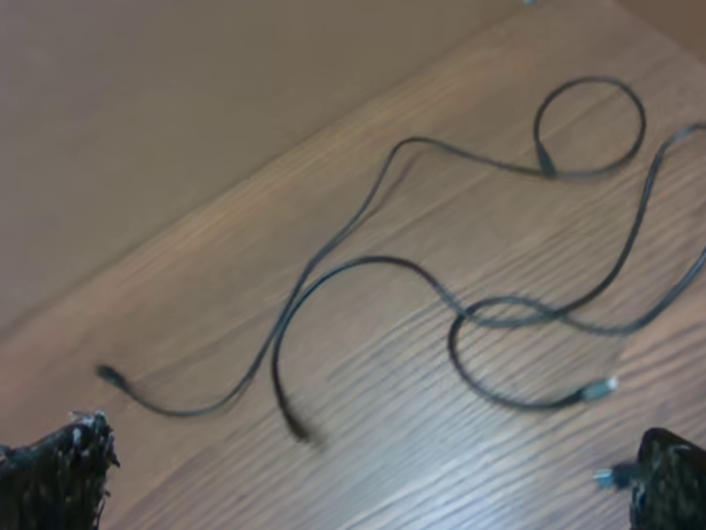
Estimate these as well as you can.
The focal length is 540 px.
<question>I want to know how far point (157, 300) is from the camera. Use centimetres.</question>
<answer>57.5 centimetres</answer>
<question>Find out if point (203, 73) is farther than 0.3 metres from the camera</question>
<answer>yes</answer>
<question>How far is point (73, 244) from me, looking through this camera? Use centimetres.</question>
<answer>57.7 centimetres</answer>
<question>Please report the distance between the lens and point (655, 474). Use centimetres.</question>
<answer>8.7 centimetres</answer>
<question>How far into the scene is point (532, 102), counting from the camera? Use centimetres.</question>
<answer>53.9 centimetres</answer>
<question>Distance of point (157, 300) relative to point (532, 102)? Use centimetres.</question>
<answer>44.3 centimetres</answer>
